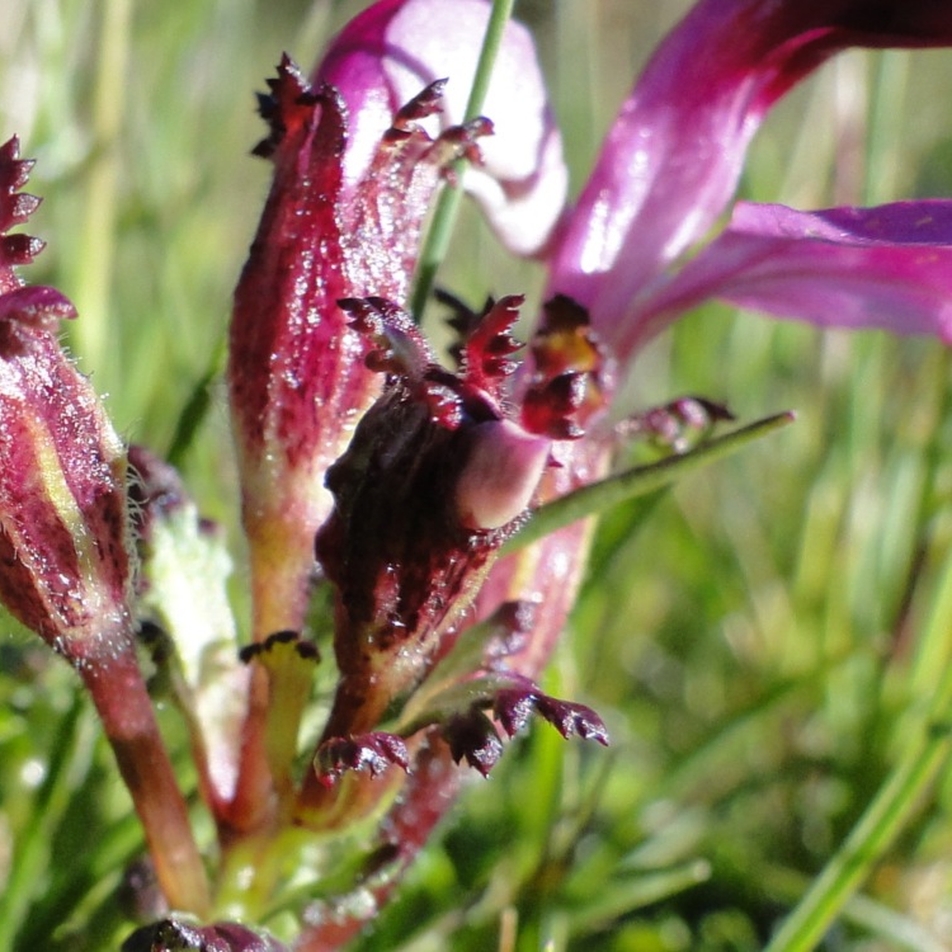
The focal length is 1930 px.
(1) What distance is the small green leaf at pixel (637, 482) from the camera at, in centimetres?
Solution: That's 4 cm.
